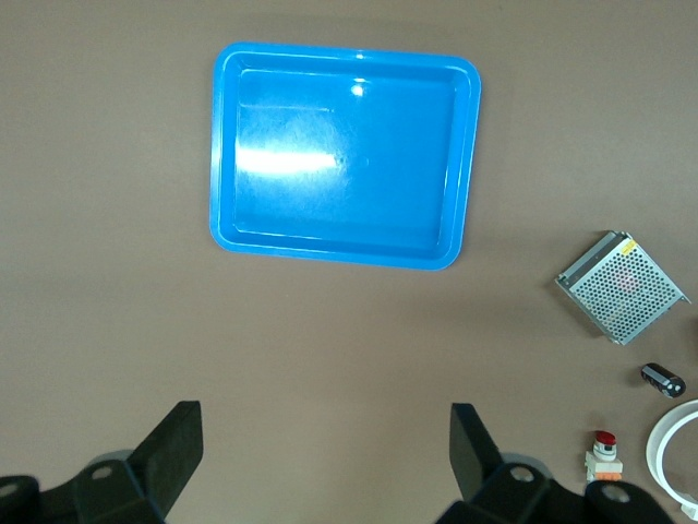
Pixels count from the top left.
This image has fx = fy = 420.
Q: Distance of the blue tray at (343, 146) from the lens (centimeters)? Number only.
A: 55.9
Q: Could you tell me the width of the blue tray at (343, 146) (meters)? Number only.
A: 0.332
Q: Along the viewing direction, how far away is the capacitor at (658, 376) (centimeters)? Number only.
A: 55.9
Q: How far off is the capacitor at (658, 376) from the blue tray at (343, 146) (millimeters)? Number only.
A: 519
